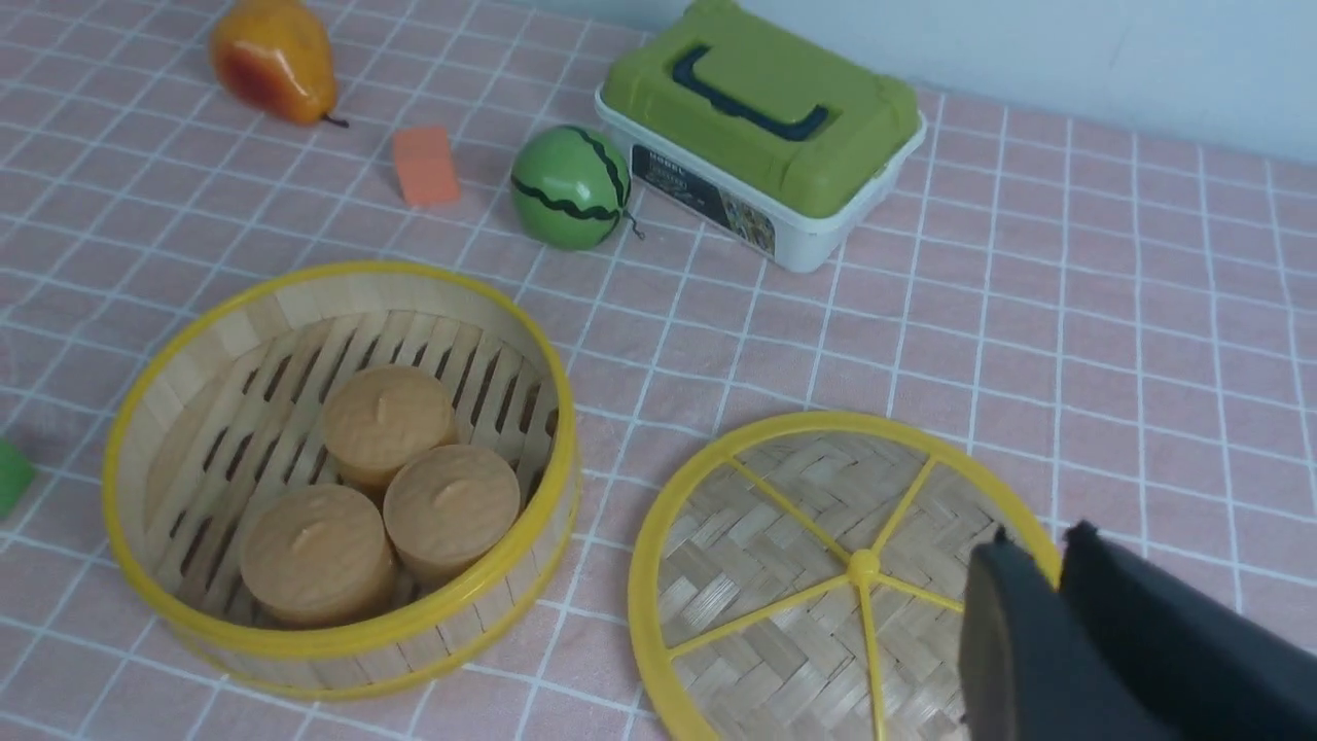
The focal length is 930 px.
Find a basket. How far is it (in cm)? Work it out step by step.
Location: (341, 643)
Edge pixels: (104, 518), (579, 445)
Apparent size = √((579 − 104)² + (518 − 445)²) = 481 px
Actual size ≈ 19.9 cm
Depth = focal length × actual size / apparent size = 930 × 19.9 / 481 = 38.5 cm
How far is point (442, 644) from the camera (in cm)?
39.3
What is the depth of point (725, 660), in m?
0.415
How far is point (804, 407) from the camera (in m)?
0.517
